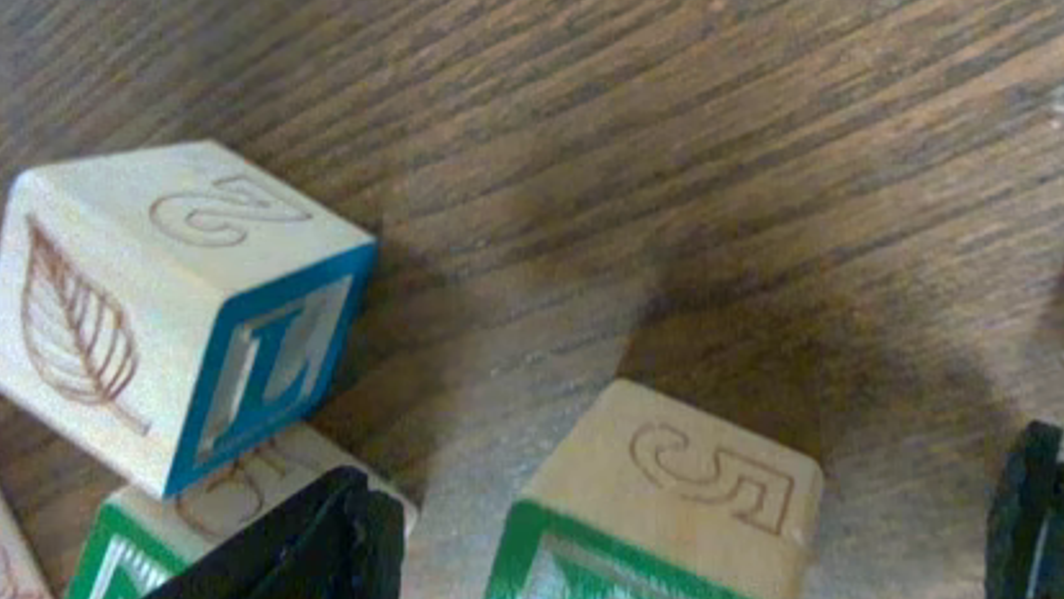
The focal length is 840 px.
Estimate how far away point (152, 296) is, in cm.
9.3
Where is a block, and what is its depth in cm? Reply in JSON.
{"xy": [178, 276], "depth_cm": 9.2}
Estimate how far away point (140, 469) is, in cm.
9.9
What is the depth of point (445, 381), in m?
0.121
